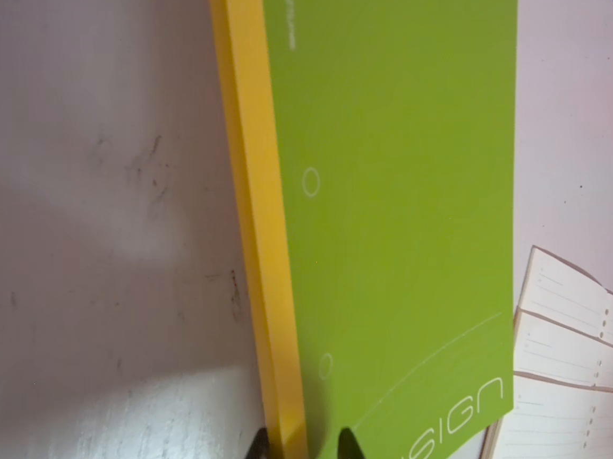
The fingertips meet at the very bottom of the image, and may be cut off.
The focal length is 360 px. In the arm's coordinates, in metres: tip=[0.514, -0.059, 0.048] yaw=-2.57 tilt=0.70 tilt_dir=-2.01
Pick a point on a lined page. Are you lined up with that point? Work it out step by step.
Lined page: pixel (553, 353)
Going straight down, the gripper lands at: (303, 449)
Offset right in the image ≈ 0.236 m
Offset up in the image ≈ -0.041 m (as if seen from straight overhead; perspective puts the point's pixel above the landing spot)
Image right, in the arm's axes = (cos(yaw), sin(yaw)) = (cos(-2.57), sin(-2.57)) = (-0.841, -0.541)
Image up, in the arm's axes = (-sin(yaw), cos(yaw)) = (0.541, -0.841)
Move = offset right * image right + offset up * image up = 0.236 * (-0.841, -0.541) + (-0.041) * (0.541, -0.841) = (-0.221, -0.093) m
Target = tip + move = (0.514, -0.059) + (-0.221, -0.093) = (0.293, -0.152) m
Length of the move = sqrt((-0.221)^2 + (-0.093)^2) = 0.240 m
Lined up (within 0.02 m)? 0.240 >= 0.02, so no
